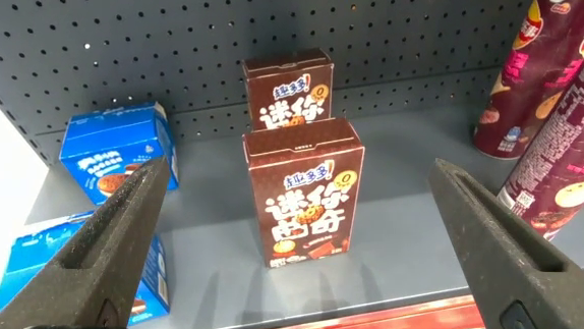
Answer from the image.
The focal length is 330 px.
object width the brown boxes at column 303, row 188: 0.096 metres
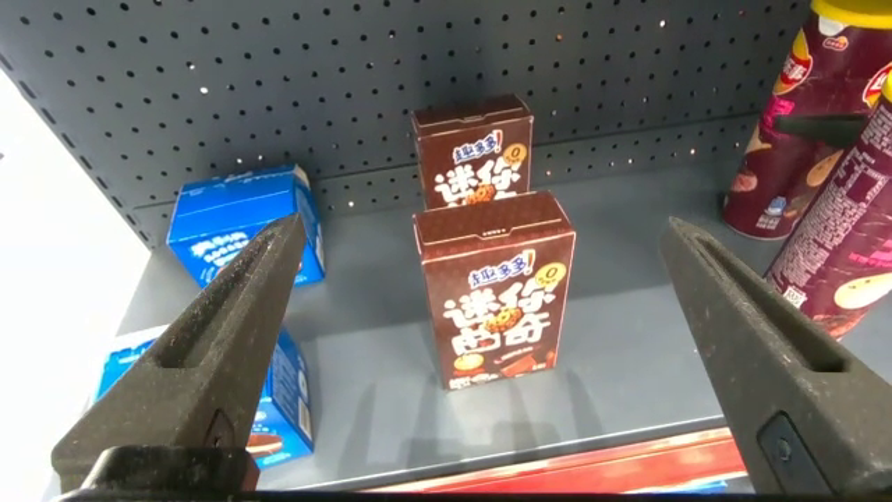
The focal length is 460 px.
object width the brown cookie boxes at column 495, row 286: 0.096 metres
